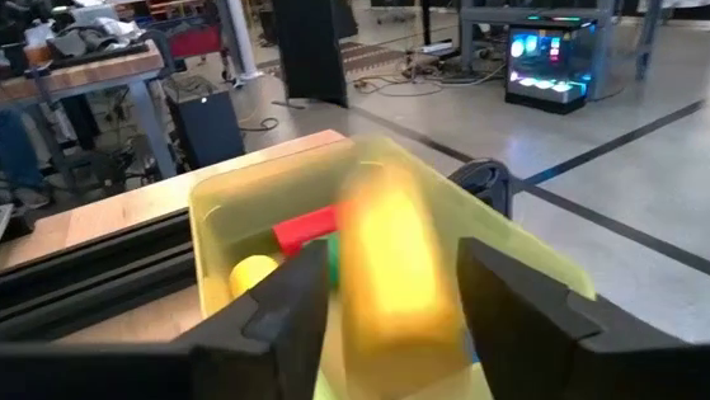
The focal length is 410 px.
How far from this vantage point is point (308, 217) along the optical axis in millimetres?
269

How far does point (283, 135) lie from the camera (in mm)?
2746

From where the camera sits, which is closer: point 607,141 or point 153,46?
point 153,46

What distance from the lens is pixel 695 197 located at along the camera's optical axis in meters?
1.657

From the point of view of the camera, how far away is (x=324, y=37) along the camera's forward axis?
3038 mm

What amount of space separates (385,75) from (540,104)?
1542mm

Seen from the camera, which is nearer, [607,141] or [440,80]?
[607,141]

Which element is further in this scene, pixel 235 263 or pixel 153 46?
pixel 153 46

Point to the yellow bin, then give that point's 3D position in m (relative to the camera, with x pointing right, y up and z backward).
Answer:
(522, 248), at (0.067, -0.019, -0.164)

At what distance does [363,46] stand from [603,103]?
8.081 ft

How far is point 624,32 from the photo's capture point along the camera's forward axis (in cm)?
336.1

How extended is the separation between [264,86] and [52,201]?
216.7 centimetres

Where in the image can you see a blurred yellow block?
(388,260)

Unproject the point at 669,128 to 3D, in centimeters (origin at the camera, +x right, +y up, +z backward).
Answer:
(169.7, 38.4, -220.9)

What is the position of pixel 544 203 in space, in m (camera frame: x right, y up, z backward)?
(0.797, -0.015, -1.738)

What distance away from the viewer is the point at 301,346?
0.074 metres

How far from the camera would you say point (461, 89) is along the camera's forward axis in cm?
318.4

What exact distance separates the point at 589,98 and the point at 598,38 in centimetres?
37.0

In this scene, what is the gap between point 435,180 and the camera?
22.0 cm
